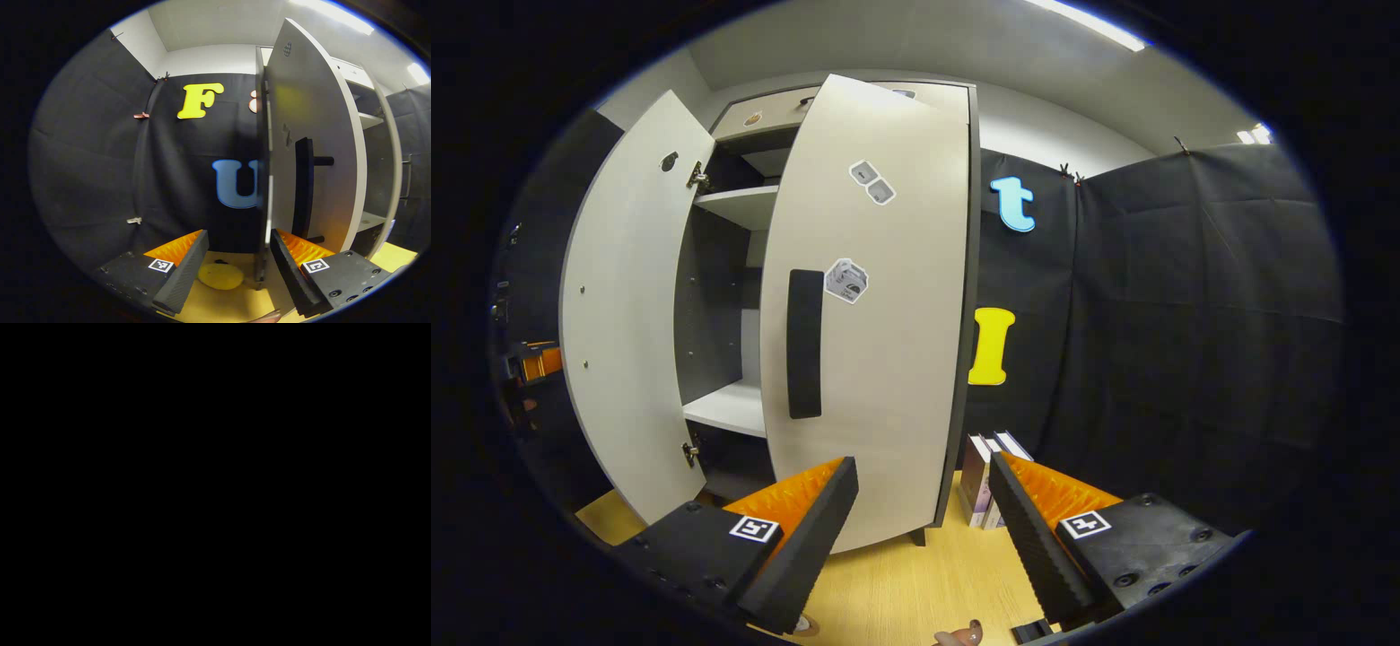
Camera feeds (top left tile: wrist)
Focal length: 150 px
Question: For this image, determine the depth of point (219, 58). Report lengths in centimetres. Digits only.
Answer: 93.9

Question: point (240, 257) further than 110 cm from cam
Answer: No

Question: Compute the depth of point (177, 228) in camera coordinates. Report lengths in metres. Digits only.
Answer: 0.750

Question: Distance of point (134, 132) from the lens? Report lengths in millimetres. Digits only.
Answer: 727

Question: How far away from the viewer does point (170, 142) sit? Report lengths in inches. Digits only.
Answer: 31.5

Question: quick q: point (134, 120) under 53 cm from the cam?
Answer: No

